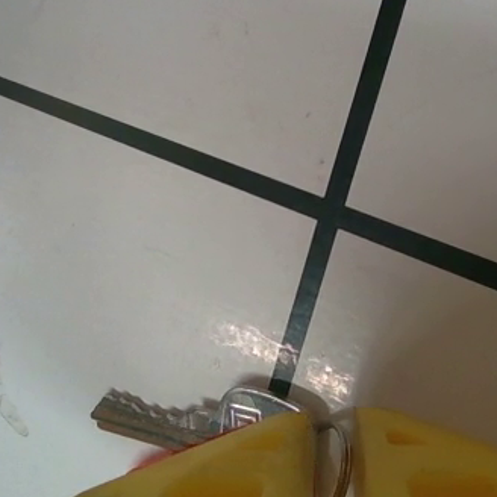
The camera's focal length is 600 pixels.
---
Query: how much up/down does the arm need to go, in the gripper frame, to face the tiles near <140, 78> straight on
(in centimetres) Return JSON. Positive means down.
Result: {"down_cm": -4.5}
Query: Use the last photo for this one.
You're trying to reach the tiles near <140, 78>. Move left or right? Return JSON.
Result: {"result": "left"}
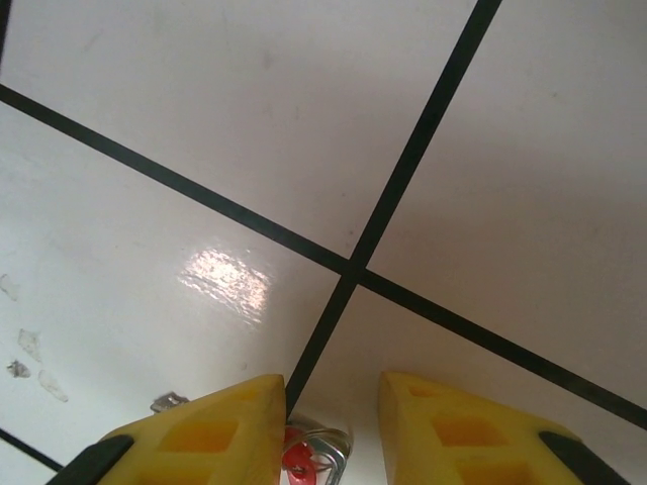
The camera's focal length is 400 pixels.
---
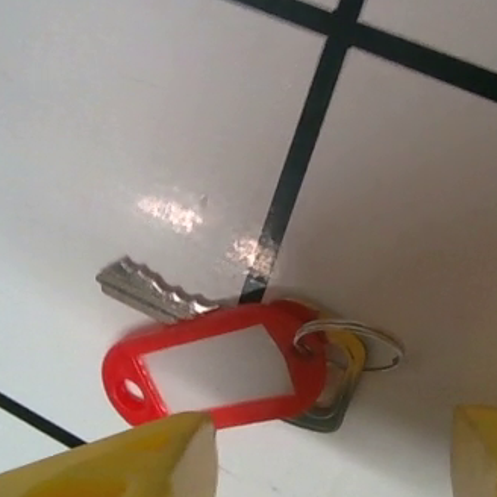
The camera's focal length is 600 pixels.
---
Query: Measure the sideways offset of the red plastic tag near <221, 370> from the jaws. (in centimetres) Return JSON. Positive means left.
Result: {"left_cm": 2.0}
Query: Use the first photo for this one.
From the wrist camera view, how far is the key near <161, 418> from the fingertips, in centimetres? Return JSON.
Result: {"result_cm": 4.3}
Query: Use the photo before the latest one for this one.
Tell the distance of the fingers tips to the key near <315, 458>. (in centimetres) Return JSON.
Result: {"result_cm": 2.0}
